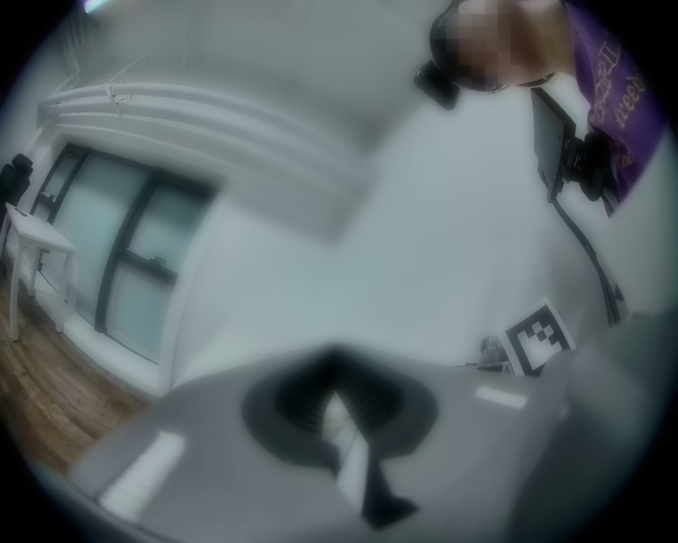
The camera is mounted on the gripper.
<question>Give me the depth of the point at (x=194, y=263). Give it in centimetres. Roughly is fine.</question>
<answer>The point at (x=194, y=263) sits about 85 cm away.</answer>
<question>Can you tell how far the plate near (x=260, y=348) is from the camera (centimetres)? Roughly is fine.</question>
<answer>Maybe 70 cm.</answer>
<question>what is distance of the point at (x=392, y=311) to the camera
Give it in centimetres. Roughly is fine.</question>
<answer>Roughly 59 cm.</answer>
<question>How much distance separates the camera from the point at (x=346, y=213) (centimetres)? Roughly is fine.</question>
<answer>I'd say 143 cm.</answer>
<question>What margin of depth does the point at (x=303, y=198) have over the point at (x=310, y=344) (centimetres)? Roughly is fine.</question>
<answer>Looks like 20 cm.</answer>
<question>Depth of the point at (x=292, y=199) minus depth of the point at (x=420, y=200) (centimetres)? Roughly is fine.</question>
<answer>About 59 cm.</answer>
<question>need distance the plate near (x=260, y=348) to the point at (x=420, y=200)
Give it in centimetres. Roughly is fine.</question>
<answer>About 105 cm, straight-line.</answer>
